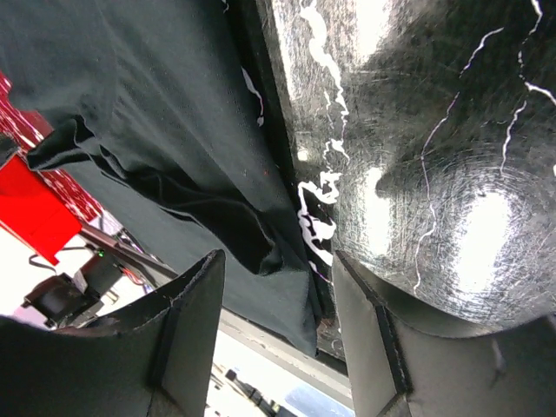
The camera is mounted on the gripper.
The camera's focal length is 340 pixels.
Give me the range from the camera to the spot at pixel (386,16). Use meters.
0.091
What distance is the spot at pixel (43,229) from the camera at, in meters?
0.527
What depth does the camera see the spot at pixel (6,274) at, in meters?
0.744
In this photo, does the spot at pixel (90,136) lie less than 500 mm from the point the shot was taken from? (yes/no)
yes
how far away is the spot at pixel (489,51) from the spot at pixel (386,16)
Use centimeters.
2.8
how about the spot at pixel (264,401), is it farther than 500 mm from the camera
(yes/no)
yes
